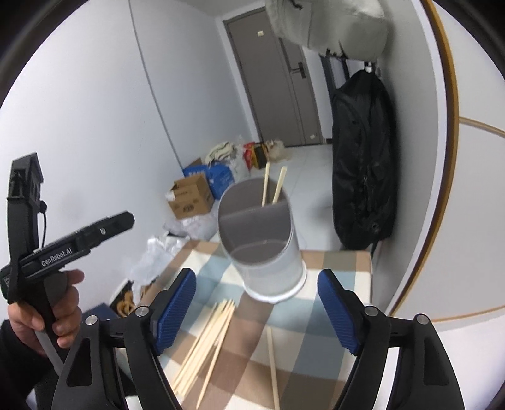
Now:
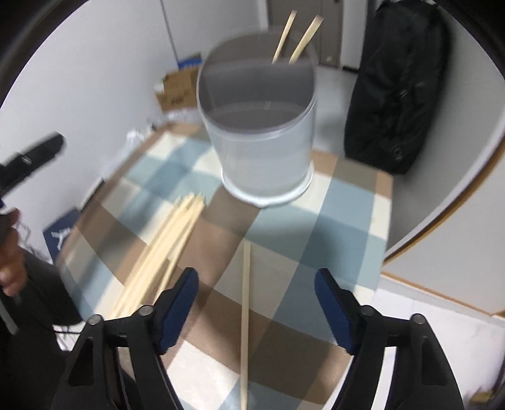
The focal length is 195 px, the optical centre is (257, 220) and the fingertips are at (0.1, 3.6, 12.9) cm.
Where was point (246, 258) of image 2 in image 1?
[269, 337]
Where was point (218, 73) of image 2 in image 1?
[229, 218]
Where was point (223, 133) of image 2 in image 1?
[242, 265]
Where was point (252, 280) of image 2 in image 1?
[275, 349]
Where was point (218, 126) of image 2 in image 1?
[237, 261]
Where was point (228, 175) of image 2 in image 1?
[249, 286]
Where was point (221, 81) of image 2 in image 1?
[232, 225]
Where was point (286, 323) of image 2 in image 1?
[302, 372]
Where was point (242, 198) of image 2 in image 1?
[260, 299]
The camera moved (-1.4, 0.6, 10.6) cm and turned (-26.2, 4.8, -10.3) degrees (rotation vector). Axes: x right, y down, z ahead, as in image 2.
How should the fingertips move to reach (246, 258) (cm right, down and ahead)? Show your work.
In image 1: (269, 337)
Lens distortion: too large to triangulate
Estimated depth ~ 18.8 cm
Right of the camera = (x - centre x) * depth / focal length = (246 - 257) * 18.8 / 195 = -1.1 cm
Down from the camera = (y - centre y) * depth / focal length = (258 - 220) * 18.8 / 195 = 3.7 cm
Offset = (right, down, depth) - fingertips = (-1.1, 3.7, 18.8) - (0.1, 3.6, 12.9) = (-1.2, 0.1, 5.9) cm
Would the fingertips close on that exact spot? no
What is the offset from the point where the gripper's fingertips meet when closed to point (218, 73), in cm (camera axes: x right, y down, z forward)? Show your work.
In image 1: (229, 218)
Lens distortion: too large to triangulate
Estimated depth ~ 14.5 cm
Right of the camera ~ -3.7 cm
Down from the camera ~ -14.2 cm
Offset = (right, down, depth) - fingertips = (-3.7, -14.2, 14.5) - (0.1, 3.6, 12.9) = (-3.8, -17.8, 1.6) cm
Would the fingertips close on that exact spot? no
